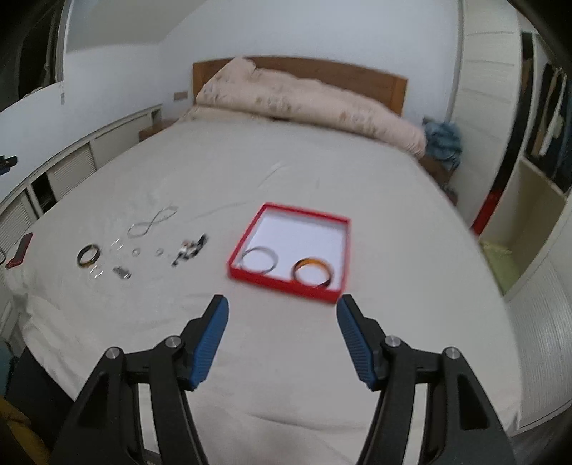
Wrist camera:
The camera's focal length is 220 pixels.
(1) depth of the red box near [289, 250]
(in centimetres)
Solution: 45.6 centimetres
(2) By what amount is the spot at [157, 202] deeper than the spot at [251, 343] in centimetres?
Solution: 26.0 centimetres
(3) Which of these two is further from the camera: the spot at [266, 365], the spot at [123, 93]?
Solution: the spot at [123, 93]
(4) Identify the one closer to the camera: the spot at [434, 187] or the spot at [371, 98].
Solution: the spot at [434, 187]
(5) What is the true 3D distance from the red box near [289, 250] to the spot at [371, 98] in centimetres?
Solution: 166.2 centimetres
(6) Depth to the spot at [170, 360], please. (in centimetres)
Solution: 6.2 centimetres
